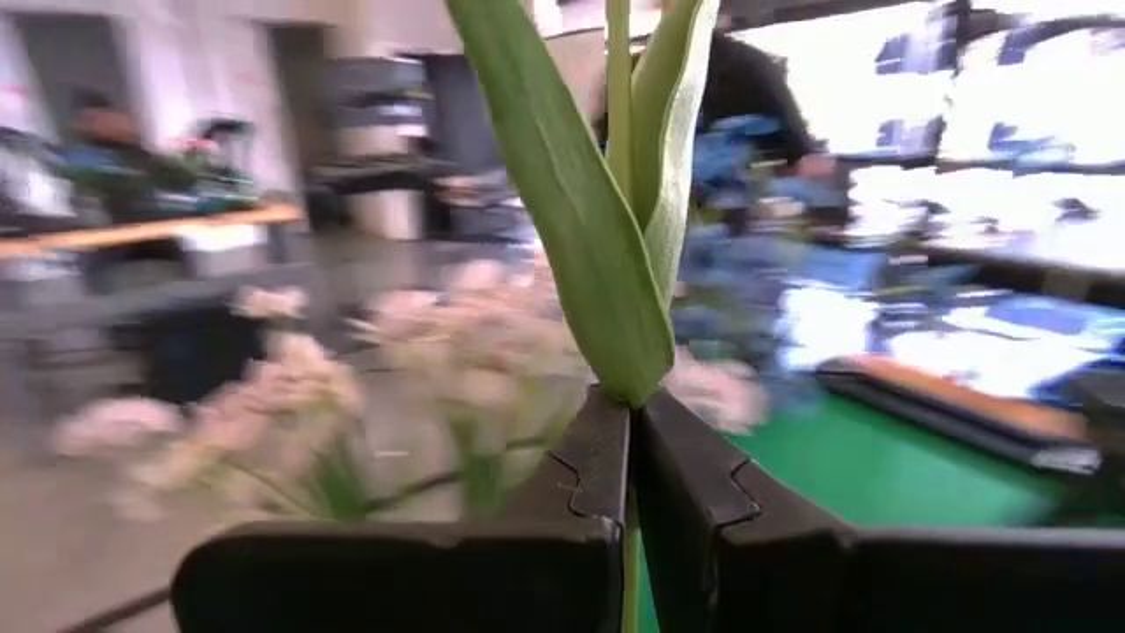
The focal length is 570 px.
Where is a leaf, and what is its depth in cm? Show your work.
Pixel: (572, 196)
Endpoints: (527, 209), (610, 176)
Apparent size = sqrt((610 - 527)^2 + (209 - 176)^2) = 89 px
True size: about 1.5 cm
Depth = focal length * true size / apparent size = 570 * 1.5 / 89 = 9.6 cm
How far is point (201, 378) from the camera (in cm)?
262.6
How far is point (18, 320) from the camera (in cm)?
238.9
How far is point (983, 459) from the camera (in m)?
0.67
